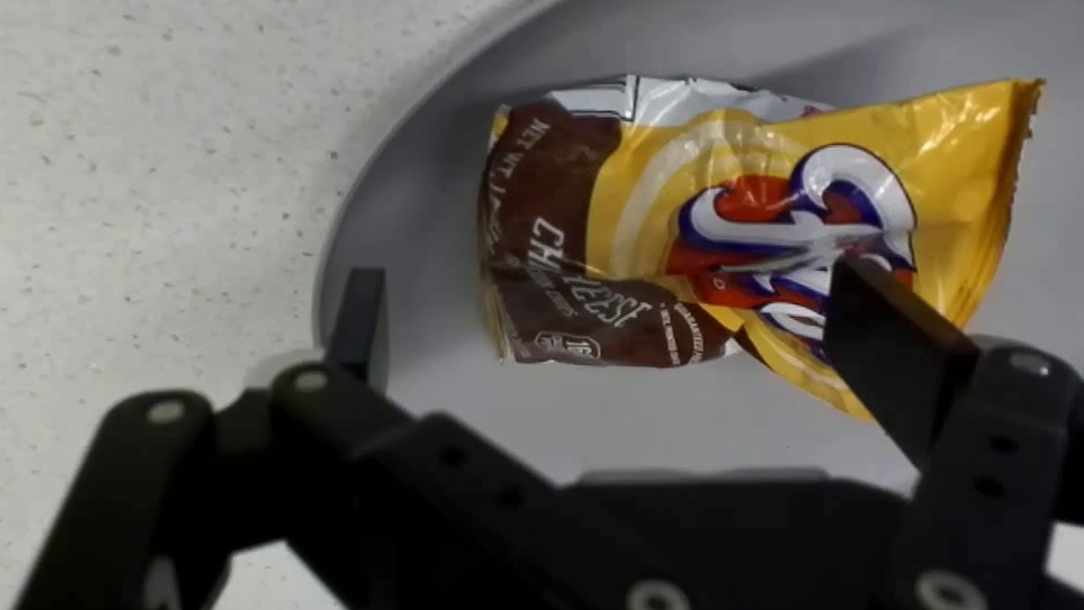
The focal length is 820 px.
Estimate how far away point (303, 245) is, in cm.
24.5
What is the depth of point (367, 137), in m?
0.22
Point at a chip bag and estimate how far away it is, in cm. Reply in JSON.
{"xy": [683, 193], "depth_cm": 18.6}
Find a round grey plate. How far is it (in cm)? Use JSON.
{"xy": [863, 2], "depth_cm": 19.5}
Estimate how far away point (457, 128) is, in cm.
21.6
